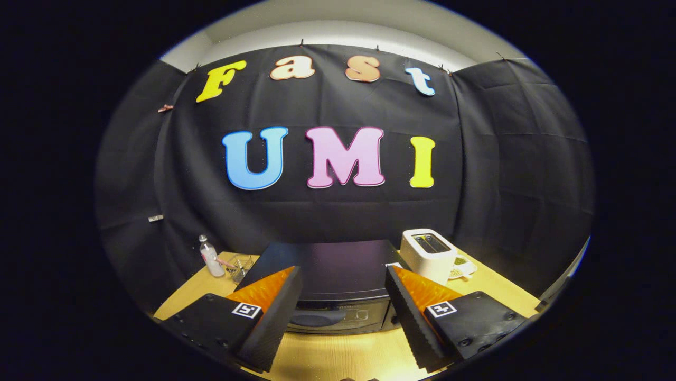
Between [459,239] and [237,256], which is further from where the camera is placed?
[459,239]

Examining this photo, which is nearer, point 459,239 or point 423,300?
point 423,300

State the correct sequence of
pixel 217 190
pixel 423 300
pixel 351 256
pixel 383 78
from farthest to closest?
pixel 383 78 > pixel 217 190 > pixel 351 256 > pixel 423 300

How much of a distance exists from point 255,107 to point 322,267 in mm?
817

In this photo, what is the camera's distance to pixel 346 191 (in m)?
0.79

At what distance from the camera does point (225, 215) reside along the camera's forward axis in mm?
660

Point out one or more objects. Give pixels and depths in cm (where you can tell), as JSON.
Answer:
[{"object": "small plate", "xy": [463, 268], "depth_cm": 45.6}, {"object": "handle", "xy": [316, 319]}, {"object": "clear glass container", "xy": [241, 265]}, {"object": "wooden table", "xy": [338, 354]}, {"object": "black toaster oven", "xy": [338, 275], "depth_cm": 28.0}, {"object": "white slot toaster", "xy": [429, 254], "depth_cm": 38.8}]

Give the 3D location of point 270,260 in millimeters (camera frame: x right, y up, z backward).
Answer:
(-157, -155, -329)

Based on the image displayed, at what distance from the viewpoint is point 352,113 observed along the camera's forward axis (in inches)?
29.60

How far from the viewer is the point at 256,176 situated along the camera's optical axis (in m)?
0.69

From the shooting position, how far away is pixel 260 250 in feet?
2.37

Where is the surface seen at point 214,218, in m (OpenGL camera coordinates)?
(-0.600, -0.111, -0.641)

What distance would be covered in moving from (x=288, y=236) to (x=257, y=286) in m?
0.69

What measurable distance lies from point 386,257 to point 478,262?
494 mm

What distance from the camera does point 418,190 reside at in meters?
0.86

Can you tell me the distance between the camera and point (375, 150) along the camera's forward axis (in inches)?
31.23

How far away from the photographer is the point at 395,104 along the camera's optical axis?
78.2cm

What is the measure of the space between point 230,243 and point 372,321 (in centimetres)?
75.3
